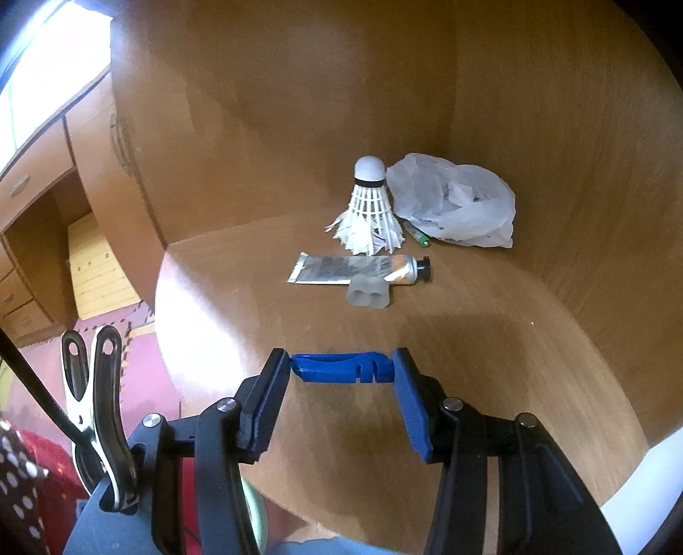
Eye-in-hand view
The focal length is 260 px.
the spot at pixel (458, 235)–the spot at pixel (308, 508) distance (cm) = 23.0
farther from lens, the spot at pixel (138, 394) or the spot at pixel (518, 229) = spot at pixel (138, 394)
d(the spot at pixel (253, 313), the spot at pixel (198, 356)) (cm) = 5.4
